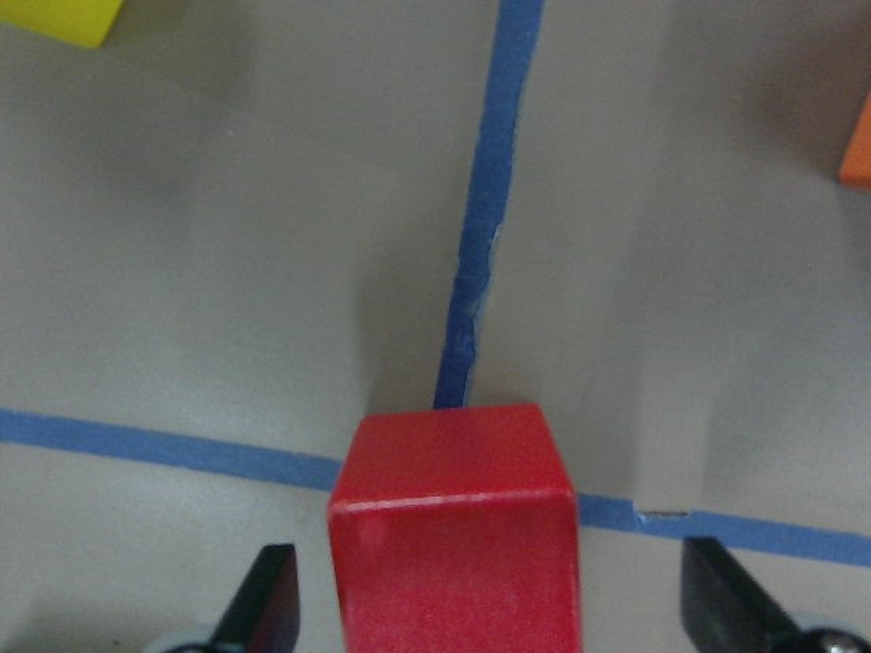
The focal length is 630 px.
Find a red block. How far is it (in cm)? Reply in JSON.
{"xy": [455, 510], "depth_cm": 12.3}
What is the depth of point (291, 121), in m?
0.153
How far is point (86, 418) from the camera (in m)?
0.173
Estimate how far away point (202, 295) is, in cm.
16.4
